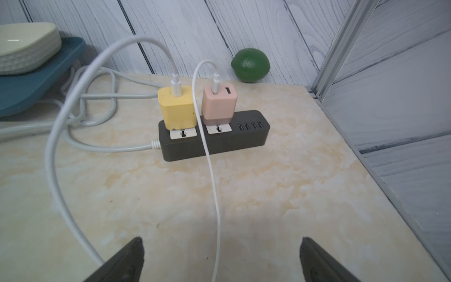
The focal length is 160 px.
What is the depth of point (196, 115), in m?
0.18
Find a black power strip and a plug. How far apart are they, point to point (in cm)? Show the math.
Black power strip: at (249, 125), depth ≈ 21.9 cm
Plug: at (219, 103), depth ≈ 18.8 cm
Offset across the image ≈ 4.6 cm
Depth offset = 21.9 - 18.8 = 3.1 cm
Straight-line distance = sqrt(offset across the image^2 + depth offset^2) = sqrt(4.6^2 + 3.1^2) = 5.5 cm
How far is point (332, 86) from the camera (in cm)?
35.0
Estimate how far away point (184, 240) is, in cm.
15.3
